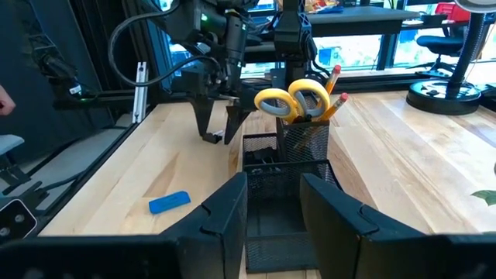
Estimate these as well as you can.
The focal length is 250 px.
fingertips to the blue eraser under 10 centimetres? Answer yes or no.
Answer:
no
